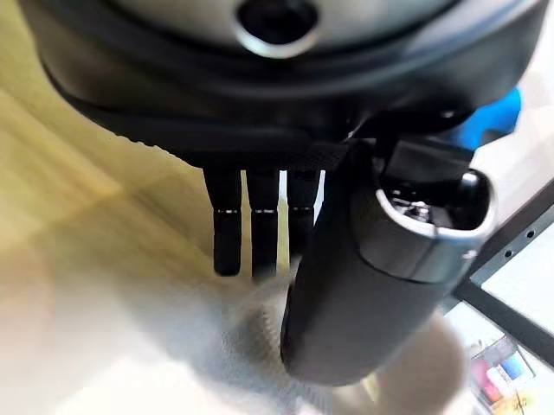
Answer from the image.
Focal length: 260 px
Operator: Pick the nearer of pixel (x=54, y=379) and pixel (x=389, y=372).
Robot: Pixel (x=54, y=379).
